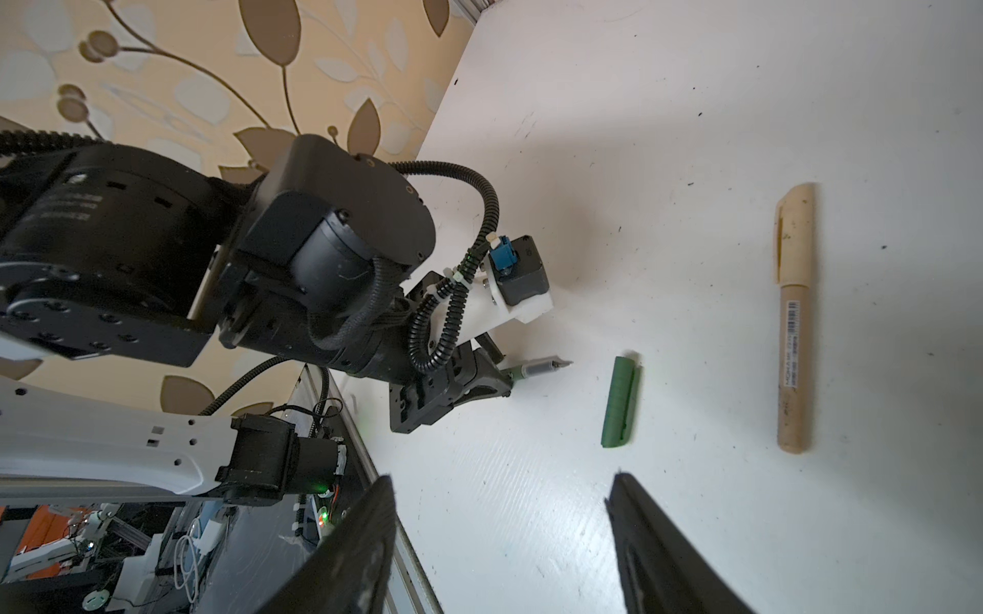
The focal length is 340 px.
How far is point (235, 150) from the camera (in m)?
0.560
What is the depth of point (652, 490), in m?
0.210
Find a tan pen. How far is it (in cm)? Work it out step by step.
Pixel: (796, 207)
Edge pixels: (790, 453), (795, 186)
Size in the image = sqrt((795 - 790)**2 + (453 - 186)**2) = 267 px
Real size ~ 13.9 cm
Depth = focal length * real size / size in the image = 340 * 13.9 / 267 = 17.7 cm
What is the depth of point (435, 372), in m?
0.225
